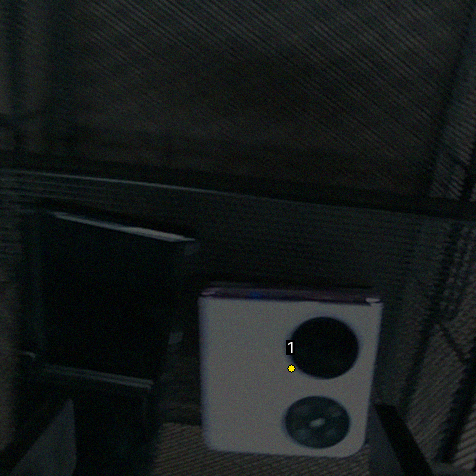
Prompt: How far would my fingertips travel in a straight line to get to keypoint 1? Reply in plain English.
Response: Looks like 6.2 cm.

